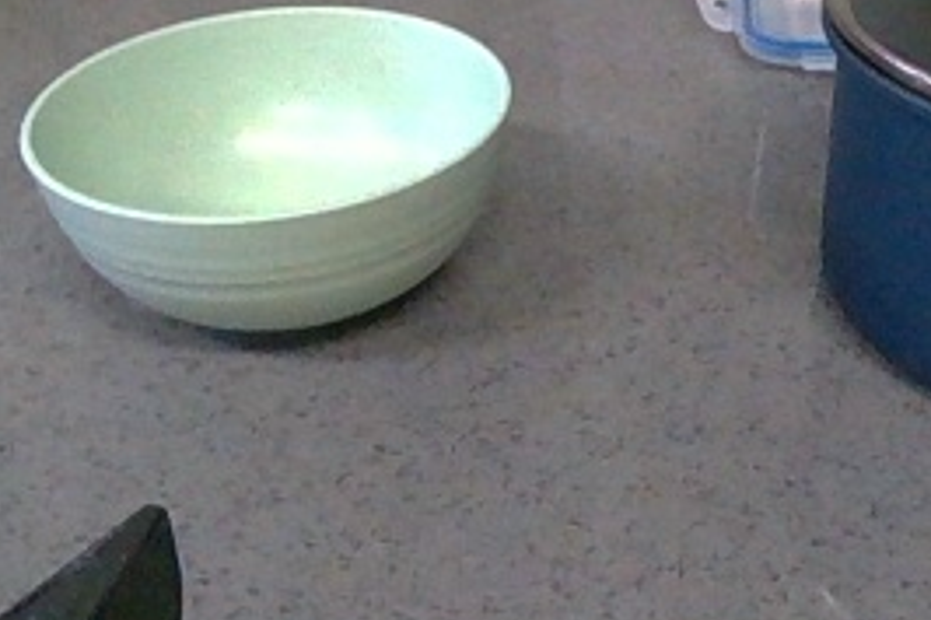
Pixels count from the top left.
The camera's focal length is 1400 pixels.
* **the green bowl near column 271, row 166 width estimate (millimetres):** 121
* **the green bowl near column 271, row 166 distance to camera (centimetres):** 44.3
